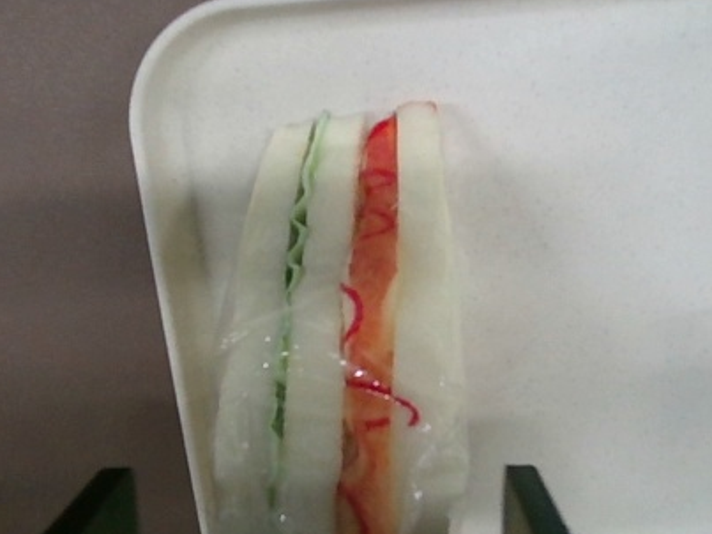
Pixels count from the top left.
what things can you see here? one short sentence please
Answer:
there's a sandwich in clear wrap, an off-white tray, a brownish surface and two dark gripper tips.
From where the camera sits, does the cream tray seen at x=633, y=179 lie nearer than the sandwich seen at x=341, y=391? Answer yes or no.
Answer:
No.
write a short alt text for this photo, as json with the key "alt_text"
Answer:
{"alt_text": "a wrapped white-bread sandwich with green and red fillings on an off-white tray, with dark gripper tips at the bottom edge"}
camera to the surface at x=158, y=319 distance pls
(Unit: centimetres) Tell me briefly.
Answer:
Approximately 21.9 cm.
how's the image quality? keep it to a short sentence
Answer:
it's a bit soft and grainy with dull lighting, but the main things are still easy to make out.
